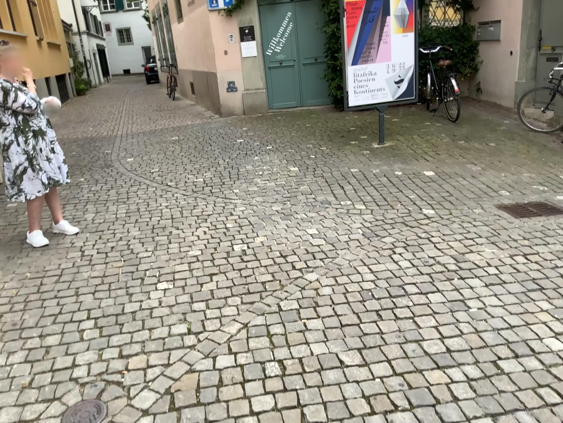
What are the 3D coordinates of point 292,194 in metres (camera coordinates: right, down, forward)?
(0.17, -0.19, 4.89)

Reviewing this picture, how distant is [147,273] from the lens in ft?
10.8

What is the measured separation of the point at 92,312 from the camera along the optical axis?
2816 millimetres

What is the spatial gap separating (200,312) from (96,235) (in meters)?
1.70

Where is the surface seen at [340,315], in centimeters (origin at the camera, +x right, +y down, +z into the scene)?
(37, 59, 269)

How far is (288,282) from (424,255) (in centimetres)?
104

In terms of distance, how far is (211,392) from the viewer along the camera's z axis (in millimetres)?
2123

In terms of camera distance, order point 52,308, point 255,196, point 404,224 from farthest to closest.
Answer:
point 255,196 > point 404,224 > point 52,308

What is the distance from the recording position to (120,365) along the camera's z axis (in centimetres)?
233

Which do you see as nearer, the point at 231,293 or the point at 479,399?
the point at 479,399

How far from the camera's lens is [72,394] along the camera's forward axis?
2156 millimetres

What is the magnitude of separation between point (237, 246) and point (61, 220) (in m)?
1.65

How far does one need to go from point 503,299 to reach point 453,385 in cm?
89

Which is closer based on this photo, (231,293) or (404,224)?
(231,293)

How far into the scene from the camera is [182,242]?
379 cm

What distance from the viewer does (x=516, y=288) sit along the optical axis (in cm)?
287

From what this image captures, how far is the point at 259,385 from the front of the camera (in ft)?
7.05

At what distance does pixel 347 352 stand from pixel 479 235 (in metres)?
1.87

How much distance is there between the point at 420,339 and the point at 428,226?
162 centimetres

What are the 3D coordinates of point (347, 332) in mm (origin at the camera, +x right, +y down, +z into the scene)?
(383, 653, 2518)

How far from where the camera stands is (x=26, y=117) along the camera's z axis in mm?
3582

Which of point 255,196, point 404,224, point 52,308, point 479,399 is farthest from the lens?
point 255,196
